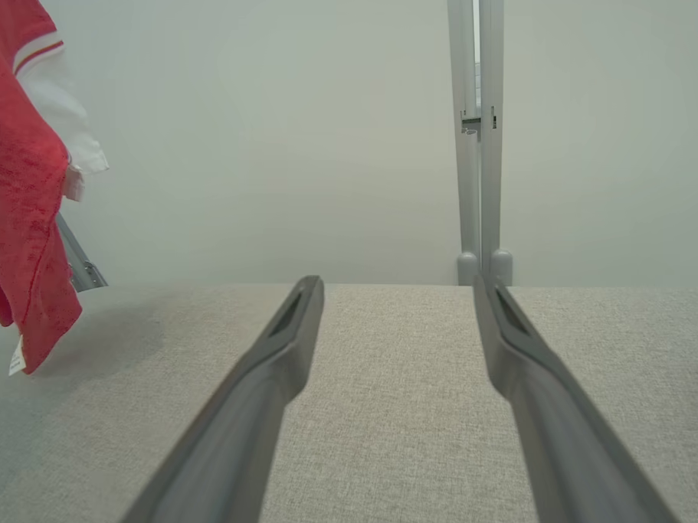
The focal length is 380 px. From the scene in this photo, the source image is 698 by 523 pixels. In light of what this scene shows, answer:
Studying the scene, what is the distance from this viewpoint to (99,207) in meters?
0.829

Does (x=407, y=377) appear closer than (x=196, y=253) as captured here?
Yes

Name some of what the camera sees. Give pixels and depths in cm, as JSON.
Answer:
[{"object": "grey upright post", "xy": [476, 133], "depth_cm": 48.5}]

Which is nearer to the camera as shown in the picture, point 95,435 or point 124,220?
point 95,435

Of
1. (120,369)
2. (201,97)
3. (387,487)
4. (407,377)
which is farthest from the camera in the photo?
(201,97)

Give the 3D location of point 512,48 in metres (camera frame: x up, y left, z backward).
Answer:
(0.256, -0.195, -0.427)

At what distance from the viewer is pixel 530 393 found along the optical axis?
0.234 ft

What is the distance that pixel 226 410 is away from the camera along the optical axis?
7.0 cm

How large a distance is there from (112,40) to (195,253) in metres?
0.387

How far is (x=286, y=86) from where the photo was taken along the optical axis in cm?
54.4

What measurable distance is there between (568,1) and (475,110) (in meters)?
0.151

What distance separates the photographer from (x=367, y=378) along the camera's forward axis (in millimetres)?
316

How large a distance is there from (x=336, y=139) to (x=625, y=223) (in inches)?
16.69

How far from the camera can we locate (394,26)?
0.456m

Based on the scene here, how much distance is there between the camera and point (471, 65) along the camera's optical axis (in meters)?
0.447

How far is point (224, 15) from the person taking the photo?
1.715 ft

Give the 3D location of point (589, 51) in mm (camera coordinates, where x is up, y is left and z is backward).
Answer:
(243, -278, -401)

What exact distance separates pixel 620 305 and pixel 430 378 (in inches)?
8.15
